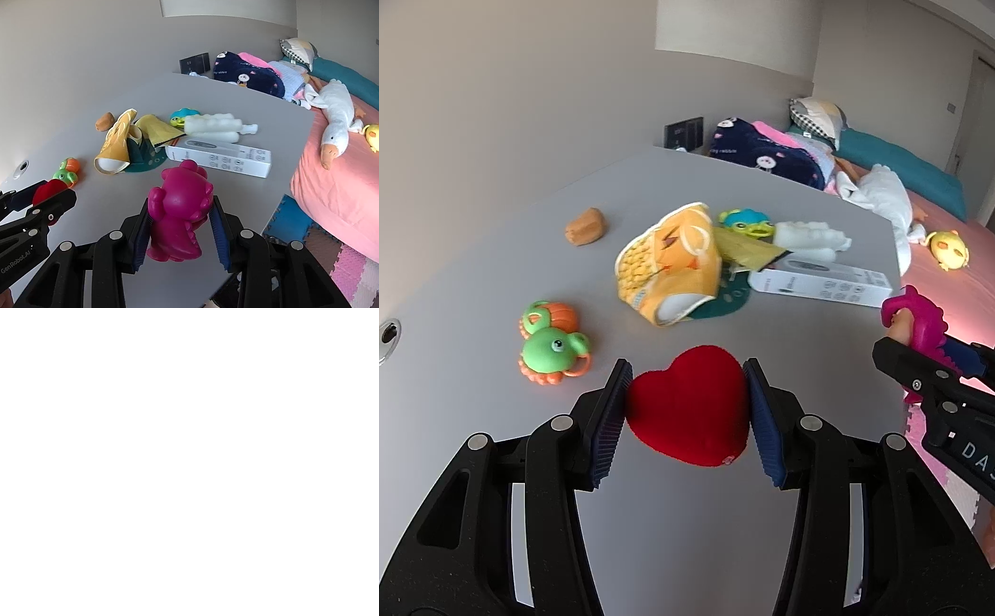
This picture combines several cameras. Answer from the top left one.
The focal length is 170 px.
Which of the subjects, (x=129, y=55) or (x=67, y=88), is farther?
(x=129, y=55)

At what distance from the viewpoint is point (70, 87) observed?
34.8 centimetres

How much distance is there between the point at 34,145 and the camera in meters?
0.32

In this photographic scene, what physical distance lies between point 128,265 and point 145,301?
11.2 centimetres

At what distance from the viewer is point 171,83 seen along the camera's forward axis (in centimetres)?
48.9

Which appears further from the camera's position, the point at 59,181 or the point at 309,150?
the point at 309,150

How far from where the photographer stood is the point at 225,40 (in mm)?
710

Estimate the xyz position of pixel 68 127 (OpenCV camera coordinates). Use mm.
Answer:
(-330, -76, 384)

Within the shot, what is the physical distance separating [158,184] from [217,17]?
78.3 cm

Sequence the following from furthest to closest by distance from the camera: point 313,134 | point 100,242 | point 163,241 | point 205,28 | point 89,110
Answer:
point 313,134 → point 205,28 → point 89,110 → point 163,241 → point 100,242

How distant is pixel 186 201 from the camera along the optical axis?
9.1cm

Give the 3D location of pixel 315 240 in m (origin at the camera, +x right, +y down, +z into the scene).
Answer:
(0.736, 0.487, 0.709)

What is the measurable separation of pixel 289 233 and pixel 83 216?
39.35 inches

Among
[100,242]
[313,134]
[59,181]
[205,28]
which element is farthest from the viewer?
[313,134]

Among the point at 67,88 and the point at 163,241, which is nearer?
the point at 163,241

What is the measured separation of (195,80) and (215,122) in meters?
0.31

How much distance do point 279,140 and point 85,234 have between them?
322mm

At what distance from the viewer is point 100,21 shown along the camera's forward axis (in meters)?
0.31

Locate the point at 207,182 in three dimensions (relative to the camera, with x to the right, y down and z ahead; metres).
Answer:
(0.011, 0.017, 0.102)

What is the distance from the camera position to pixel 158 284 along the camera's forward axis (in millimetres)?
131

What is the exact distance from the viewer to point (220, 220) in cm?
8.7

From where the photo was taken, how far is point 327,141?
55.7 cm

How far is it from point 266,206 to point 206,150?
104mm
